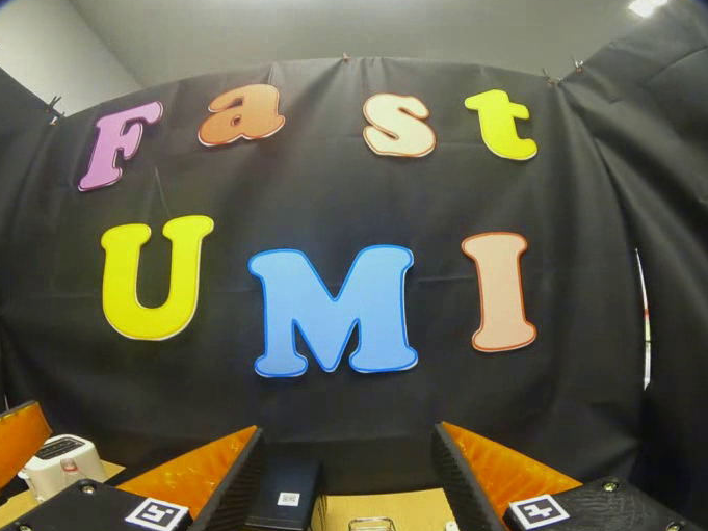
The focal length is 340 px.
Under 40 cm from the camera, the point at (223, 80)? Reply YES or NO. NO
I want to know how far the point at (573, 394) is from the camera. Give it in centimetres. About 58.5 cm from the camera.
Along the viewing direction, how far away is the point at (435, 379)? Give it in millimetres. Close to 619 mm.
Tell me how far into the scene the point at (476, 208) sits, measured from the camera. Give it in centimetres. Close to 70.4 cm.
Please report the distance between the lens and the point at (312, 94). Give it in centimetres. It's 77.0 cm away.
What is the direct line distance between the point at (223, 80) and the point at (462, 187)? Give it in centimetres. Straight line: 76.3 cm.
